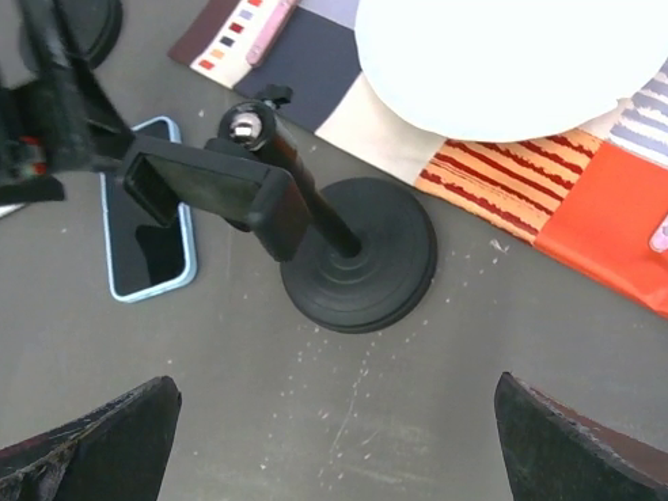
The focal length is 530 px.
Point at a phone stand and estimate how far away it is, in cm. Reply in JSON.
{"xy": [357, 272], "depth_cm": 36.1}
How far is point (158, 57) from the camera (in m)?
0.476
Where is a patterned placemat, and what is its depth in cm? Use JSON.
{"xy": [584, 193], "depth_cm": 34.1}
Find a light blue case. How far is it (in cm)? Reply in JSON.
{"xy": [189, 274], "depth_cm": 40.9}
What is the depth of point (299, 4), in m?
0.441
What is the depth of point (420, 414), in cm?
34.7
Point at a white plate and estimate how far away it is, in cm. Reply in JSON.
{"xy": [473, 61], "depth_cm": 36.4}
